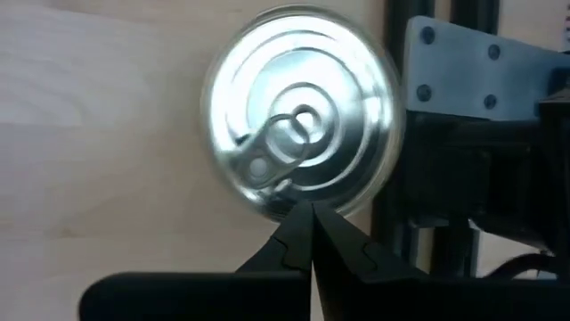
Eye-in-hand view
**Question:** The silver pull-tab tin near (301,138) relative to the end effector axis, up/down, as seen from the wrist camera, in inches?
**Answer:** Up 0.9 inches

**Question:** Is the silver pull-tab tin near (301,138) still farther away than 2 inches along the line the tool tip is pointing?
**Answer:** No

